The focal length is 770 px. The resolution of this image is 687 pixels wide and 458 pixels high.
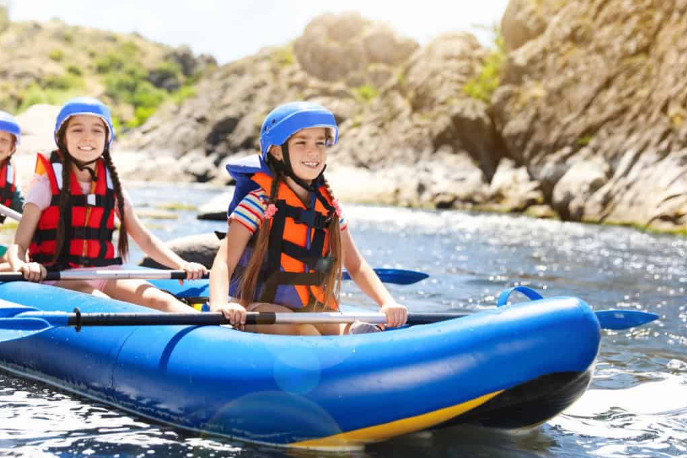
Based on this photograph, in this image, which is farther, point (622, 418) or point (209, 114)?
point (209, 114)

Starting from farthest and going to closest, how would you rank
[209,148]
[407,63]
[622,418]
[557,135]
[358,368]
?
1. [209,148]
2. [407,63]
3. [557,135]
4. [622,418]
5. [358,368]

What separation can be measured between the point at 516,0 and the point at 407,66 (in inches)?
293

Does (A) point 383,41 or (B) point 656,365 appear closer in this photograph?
(B) point 656,365

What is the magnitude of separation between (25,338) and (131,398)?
37.4 inches

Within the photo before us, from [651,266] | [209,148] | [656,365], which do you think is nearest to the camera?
[656,365]

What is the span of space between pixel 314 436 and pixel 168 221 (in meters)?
12.3

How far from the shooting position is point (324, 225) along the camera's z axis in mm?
3370

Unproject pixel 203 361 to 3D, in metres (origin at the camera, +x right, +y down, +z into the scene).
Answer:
(-0.53, 0.50, 2.91)

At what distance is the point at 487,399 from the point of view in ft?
8.73

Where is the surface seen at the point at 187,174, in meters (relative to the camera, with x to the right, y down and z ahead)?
(-8.18, -2.83, 40.34)

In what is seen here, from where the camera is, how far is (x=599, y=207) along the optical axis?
19251 mm

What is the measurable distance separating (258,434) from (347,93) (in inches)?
1664

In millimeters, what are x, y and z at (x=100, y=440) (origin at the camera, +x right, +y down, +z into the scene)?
(-903, 787, 2889)

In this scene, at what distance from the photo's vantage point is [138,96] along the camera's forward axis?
248 feet

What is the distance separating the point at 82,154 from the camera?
13.4 feet

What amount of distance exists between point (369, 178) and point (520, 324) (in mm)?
28327

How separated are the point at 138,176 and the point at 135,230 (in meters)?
36.8

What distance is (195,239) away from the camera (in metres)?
7.24

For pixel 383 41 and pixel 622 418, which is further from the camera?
pixel 383 41

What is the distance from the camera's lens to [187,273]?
413 cm

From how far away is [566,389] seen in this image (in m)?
2.67

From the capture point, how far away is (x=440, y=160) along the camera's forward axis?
95.6 ft
